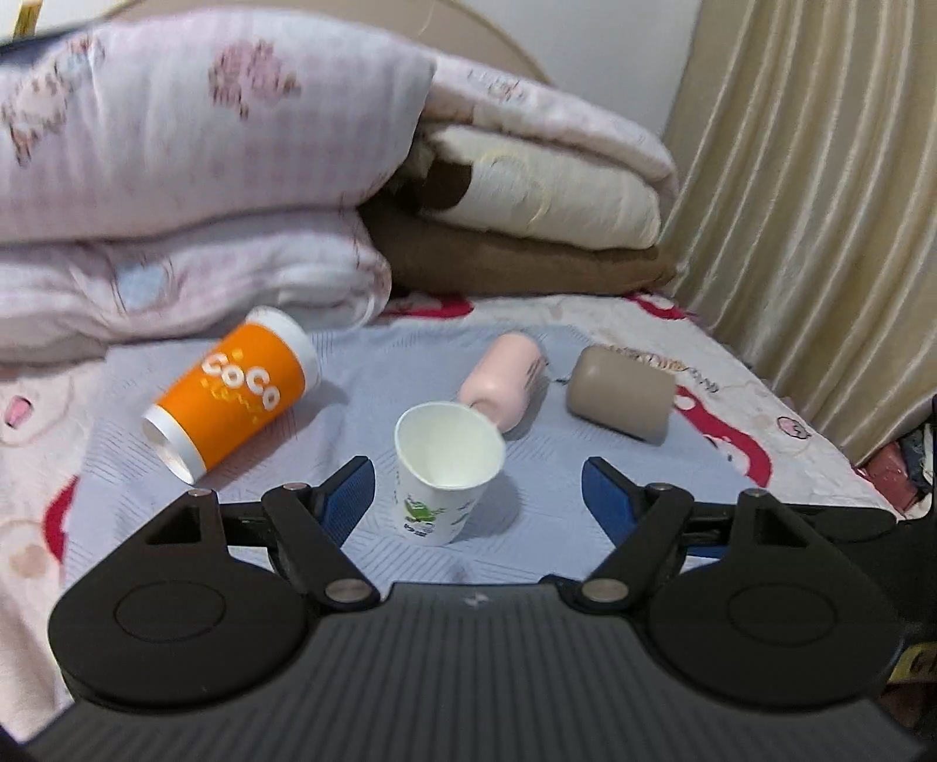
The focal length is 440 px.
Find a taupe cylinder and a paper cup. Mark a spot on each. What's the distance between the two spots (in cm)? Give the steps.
Taupe cylinder: at (626, 395), depth ≈ 41.4 cm
Paper cup: at (450, 451), depth ≈ 28.0 cm
Difference in the image plane ≈ 16.7 cm
Depth difference = 41.4 − 28.0 = 13.4 cm
Total distance = √(difference in the image plane² + depth difference²) = √(16.7² + 13.4²) = 21.4 cm
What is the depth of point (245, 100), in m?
0.282
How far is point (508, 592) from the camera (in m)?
0.061
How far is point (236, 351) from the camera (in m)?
0.286
